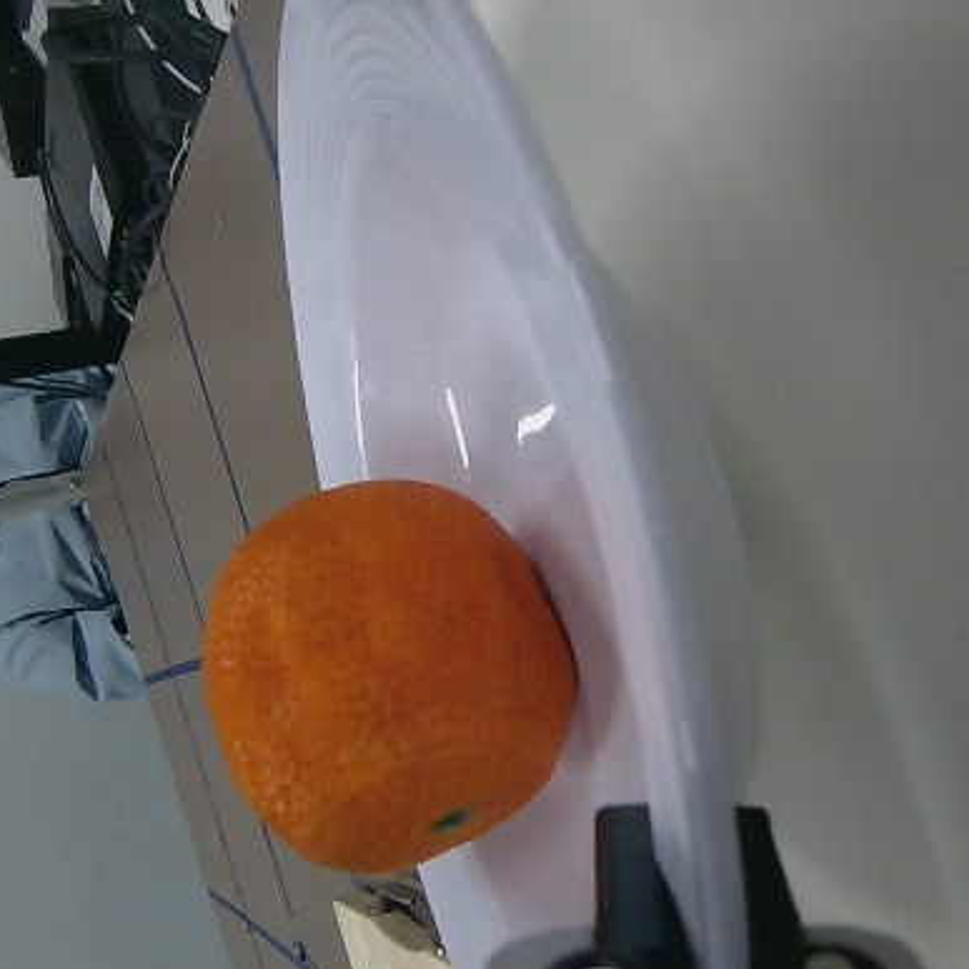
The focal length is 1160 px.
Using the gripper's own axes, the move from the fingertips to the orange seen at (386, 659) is 0.042 metres to the left, 0.029 metres up and 0.011 metres forward.
